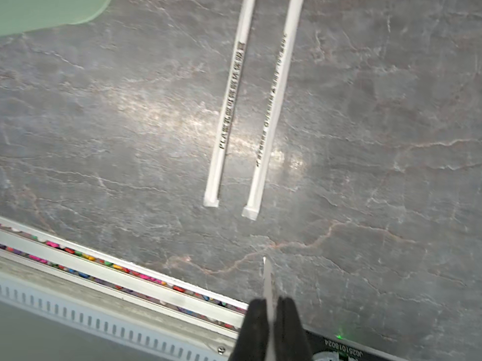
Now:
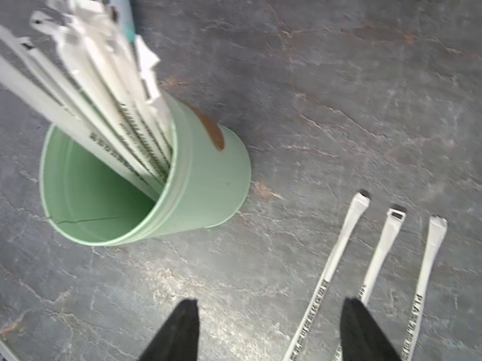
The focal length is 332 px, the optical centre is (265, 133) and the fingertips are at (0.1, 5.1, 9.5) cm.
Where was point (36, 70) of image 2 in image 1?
out of view
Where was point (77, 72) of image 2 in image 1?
out of view
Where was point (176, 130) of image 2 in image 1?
out of view
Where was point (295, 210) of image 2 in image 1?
out of view
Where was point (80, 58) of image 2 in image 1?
out of view
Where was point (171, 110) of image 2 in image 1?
out of view
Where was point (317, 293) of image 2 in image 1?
[235, 59]
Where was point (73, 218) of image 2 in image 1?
out of view
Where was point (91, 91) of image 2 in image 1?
out of view
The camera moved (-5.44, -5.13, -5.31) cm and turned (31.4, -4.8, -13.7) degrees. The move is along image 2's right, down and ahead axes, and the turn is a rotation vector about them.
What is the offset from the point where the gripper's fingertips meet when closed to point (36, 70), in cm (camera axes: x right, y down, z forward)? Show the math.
Same point in image 1: out of view, so can't triangulate
Depth by eye: about 18.5 cm
Right of the camera: about -12.8 cm
Down from the camera: about -3.3 cm
Offset = (right, down, depth) - fingertips = (-12.8, -3.3, 18.5) - (0.1, 5.1, 9.5) = (-12.9, -8.4, 9.0) cm
If I closed now, would that point be between the fingertips? no
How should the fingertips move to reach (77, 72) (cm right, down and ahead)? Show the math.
Same point in image 1: out of view, so can't triangulate
Depth by eye: about 18.0 cm
Right of the camera: about -10.3 cm
Down from the camera: about -3.1 cm
Offset = (right, down, depth) - fingertips = (-10.3, -3.1, 18.0) - (0.1, 5.1, 9.5) = (-10.4, -8.2, 8.5) cm
If I closed now, would that point be between the fingertips? no
